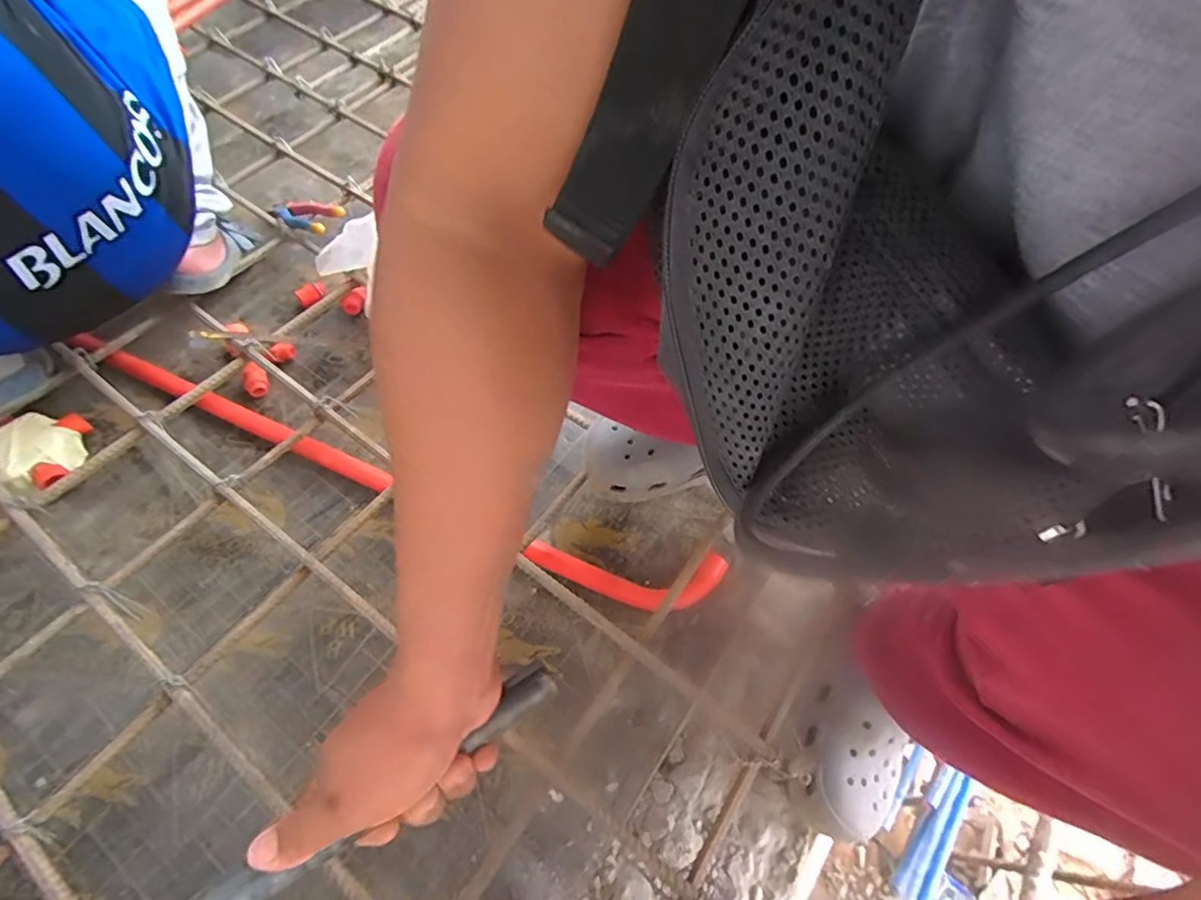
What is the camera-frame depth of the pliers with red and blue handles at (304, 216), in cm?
85.7
